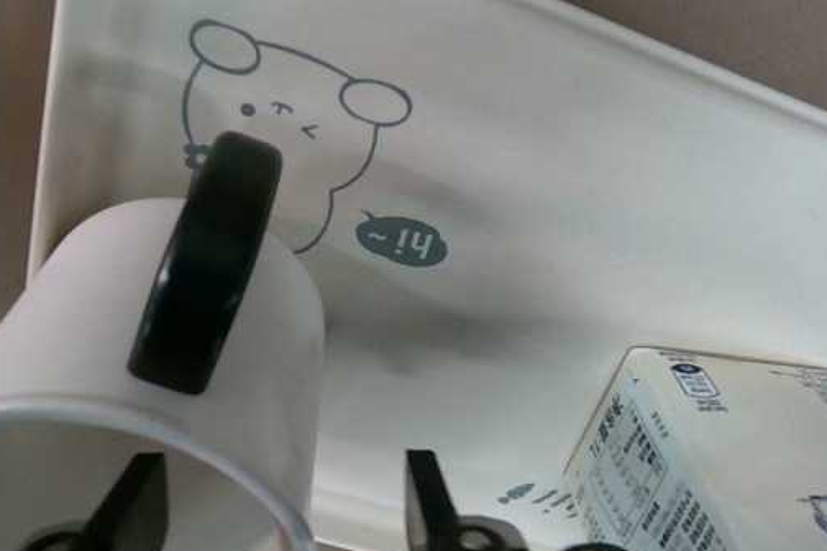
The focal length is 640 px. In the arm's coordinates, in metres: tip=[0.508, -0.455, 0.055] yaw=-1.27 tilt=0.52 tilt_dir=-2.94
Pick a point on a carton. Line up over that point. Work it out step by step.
Carton: at (706, 468)
Spot straight below the gripper: (286, 481)
Offset right in the image ≈ 0.110 m
Offset up in the image ≈ -0.002 m
Image right, in the arm's axes = (cos(yaw), sin(yaw)) = (cos(-1.27), sin(-1.27)) = (0.296, -0.955)
Image up, in the arm's axes = (-sin(yaw), cos(yaw)) = (0.955, 0.296)
Move = offset right * image right + offset up * image up = 0.110 * (0.296, -0.955) + (-0.002) * (0.955, 0.296) = (0.031, -0.106) m
New position = tip + move = (0.508, -0.455) + (0.031, -0.106) = (0.539, -0.561) m
Distance to move = sqrt(0.031^2 + (-0.106)^2) = 0.110 m
Lined up to begin with (within 0.02 m)? 0.110 >= 0.02, so no
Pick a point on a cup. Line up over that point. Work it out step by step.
Cup: at (20, 487)
Spot straight below the gripper: (286, 481)
Offset right in the image ≈ -0.072 m
Offset up in the image ≈ -0.005 m
Image right, in the arm's axes = (cos(yaw), sin(yaw)) = (cos(-1.27), sin(-1.27)) = (0.296, -0.955)
Image up, in the arm's axes = (-sin(yaw), cos(yaw)) = (0.955, 0.296)
Move = offset right * image right + offset up * image up = -0.072 * (0.296, -0.955) + (-0.005) * (0.955, 0.296) = (-0.026, 0.067) m
New position = tip + move = (0.508, -0.455) + (-0.026, 0.067) = (0.482, -0.388) m
Distance to move = sqrt((-0.026)^2 + 0.067^2) = 0.072 m
Lined up to begin with (within 0.02 m)? 0.072 >= 0.02, so no
